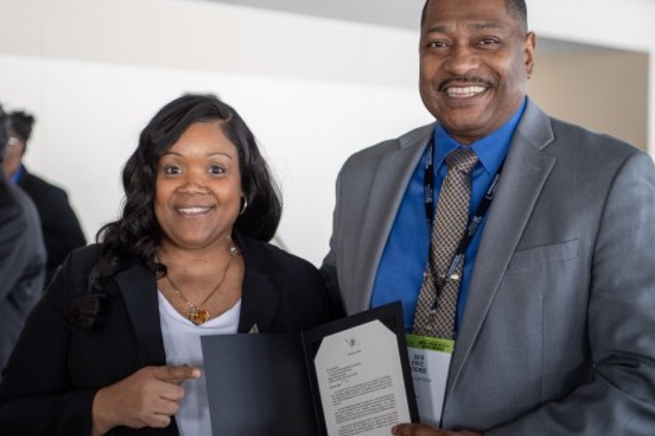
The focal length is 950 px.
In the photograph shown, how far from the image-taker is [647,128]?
17.0m

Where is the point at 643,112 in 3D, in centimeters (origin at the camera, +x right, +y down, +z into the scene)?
(569, -191, 1713)

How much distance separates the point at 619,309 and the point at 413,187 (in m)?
0.59

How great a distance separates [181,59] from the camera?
7521 mm

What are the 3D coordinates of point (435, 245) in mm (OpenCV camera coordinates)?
(227, 59, 1996)

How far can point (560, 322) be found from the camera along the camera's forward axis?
181cm

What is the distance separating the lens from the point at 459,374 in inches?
73.0

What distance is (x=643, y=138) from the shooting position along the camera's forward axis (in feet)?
56.1

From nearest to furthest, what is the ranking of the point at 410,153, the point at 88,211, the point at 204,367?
the point at 204,367
the point at 410,153
the point at 88,211

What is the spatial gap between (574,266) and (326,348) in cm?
51

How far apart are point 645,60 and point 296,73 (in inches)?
425

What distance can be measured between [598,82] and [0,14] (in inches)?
519

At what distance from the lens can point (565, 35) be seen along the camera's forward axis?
49.4 ft

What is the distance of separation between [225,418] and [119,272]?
1.35 feet

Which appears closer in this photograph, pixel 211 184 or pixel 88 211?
pixel 211 184

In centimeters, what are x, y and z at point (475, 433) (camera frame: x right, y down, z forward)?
(28, 41, 181)

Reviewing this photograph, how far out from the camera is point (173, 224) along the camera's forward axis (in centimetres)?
205

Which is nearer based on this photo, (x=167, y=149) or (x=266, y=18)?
(x=167, y=149)

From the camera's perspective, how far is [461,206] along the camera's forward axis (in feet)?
6.60

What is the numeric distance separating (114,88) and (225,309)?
5542 mm

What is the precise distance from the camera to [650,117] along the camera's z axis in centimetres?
1708

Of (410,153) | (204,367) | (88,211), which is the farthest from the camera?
(88,211)

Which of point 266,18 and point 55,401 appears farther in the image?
point 266,18
